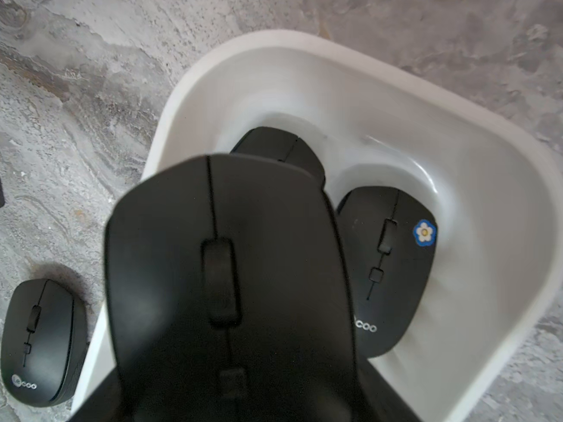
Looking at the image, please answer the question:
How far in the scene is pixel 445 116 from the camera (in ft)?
0.389

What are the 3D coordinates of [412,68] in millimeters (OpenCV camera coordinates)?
(71, -73, 165)

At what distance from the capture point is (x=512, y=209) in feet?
0.451

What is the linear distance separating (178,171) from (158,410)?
5.1 cm

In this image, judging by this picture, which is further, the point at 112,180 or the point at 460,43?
the point at 112,180

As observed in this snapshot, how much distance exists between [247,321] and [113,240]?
0.114 feet

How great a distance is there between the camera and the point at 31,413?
0.237m

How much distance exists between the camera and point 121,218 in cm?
6.3

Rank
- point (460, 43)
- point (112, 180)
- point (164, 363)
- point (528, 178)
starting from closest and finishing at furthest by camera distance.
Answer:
point (164, 363)
point (528, 178)
point (460, 43)
point (112, 180)

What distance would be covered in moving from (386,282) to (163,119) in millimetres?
133

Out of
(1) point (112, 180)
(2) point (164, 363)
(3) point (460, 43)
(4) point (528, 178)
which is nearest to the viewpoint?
(2) point (164, 363)

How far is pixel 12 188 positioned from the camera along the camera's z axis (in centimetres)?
19.2

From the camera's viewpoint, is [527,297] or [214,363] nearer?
[214,363]

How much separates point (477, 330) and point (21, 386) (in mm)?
288

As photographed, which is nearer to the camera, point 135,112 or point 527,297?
point 527,297

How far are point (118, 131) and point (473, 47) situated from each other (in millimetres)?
212

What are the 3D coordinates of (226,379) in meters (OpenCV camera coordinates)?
(-0.013, 0.035, 0.065)

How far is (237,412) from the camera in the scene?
6.6 cm

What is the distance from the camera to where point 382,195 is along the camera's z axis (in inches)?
6.40

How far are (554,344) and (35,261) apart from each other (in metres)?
0.353

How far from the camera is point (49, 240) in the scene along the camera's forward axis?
0.655 ft

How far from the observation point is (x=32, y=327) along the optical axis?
7.36 inches

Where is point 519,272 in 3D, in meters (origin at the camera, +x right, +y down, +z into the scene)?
(0.097, 0.023, 0.135)
